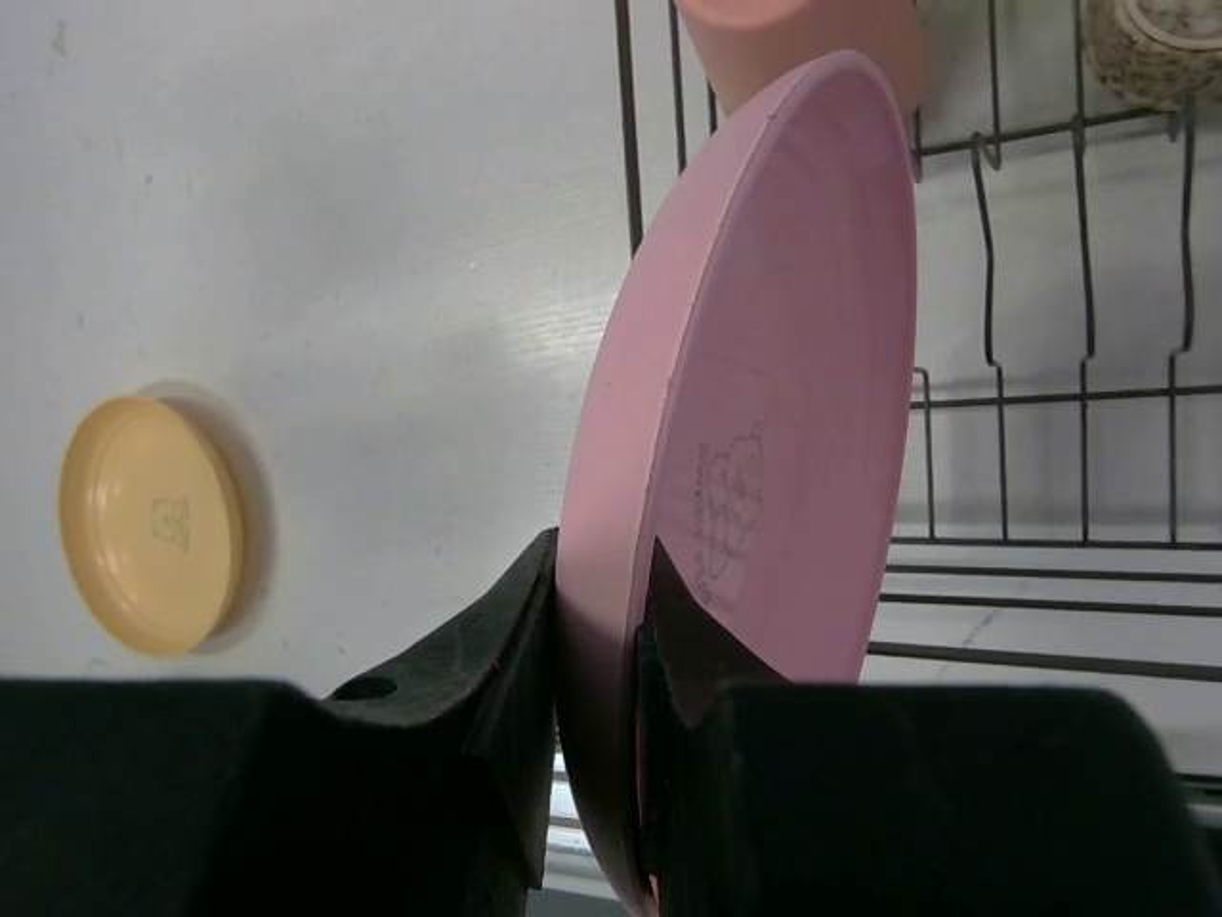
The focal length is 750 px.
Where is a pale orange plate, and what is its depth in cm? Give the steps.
Position in the image: (149, 511)
Edge pixels: (151, 400), (151, 654)
Apparent size = 654 - 400 = 254 px
Real size ~ 19.5 cm
Distance from the camera = focal length * real size / apparent size = 750 * 19.5 / 254 = 57.6 cm
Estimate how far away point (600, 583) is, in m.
0.102
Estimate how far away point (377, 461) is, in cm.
49.1
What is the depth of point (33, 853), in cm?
3.0
